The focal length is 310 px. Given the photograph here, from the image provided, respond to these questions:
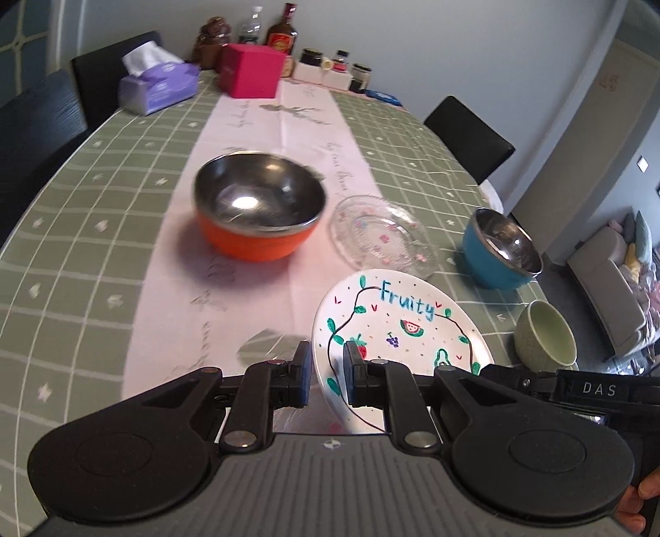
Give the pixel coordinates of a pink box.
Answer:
(251,70)

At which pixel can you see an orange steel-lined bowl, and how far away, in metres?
(258, 215), 0.302 metres

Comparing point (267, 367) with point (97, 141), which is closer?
point (267, 367)

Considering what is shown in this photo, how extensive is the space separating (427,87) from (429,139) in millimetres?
401

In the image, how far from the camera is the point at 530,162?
4.169 feet

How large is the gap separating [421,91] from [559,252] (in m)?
2.02

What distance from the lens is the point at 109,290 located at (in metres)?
0.23

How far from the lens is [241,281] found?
286 mm

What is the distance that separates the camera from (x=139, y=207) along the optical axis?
0.997ft

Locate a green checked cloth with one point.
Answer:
[103, 231]

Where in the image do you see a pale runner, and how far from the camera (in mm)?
(264, 136), 493 mm

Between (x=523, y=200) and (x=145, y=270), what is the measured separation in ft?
10.05

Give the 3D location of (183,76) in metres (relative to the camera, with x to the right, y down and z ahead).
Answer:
(-0.304, -0.411, 0.482)

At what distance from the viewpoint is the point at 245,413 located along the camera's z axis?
7.0 centimetres

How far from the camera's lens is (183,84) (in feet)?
1.61

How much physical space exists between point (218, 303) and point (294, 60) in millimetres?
898

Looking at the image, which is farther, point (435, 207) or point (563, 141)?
point (563, 141)

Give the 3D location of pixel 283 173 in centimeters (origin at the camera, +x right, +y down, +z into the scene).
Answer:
(-5.2, -11.2, 32.1)

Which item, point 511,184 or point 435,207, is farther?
point 511,184

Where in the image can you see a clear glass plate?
[381, 237]

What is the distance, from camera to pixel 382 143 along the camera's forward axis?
63.5cm

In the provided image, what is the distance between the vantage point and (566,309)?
1.88m

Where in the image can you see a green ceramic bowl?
[544, 337]
